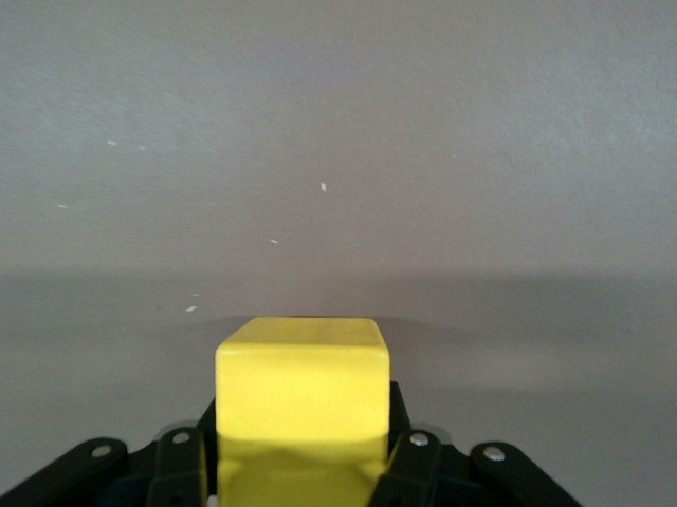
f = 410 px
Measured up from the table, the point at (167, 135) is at 0.0 cm.
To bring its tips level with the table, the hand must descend 1.8 cm.
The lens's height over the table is 17.3 cm.
